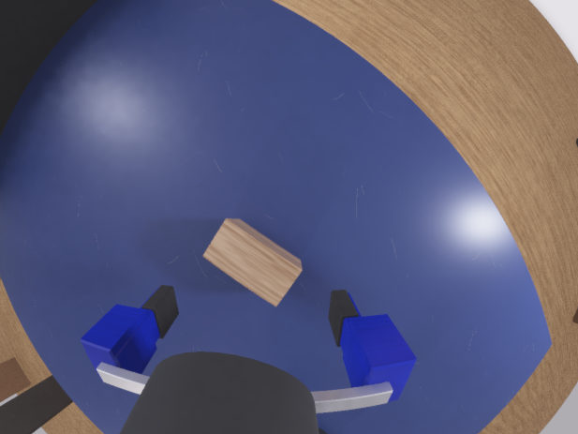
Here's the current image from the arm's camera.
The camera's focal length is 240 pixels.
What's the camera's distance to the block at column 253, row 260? 204 mm
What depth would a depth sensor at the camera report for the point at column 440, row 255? 258 mm
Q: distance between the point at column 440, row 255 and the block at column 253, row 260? 228 mm
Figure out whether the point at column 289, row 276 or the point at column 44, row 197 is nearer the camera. The point at column 289, row 276
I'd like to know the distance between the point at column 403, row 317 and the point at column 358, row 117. 250 mm
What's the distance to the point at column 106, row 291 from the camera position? 265 mm
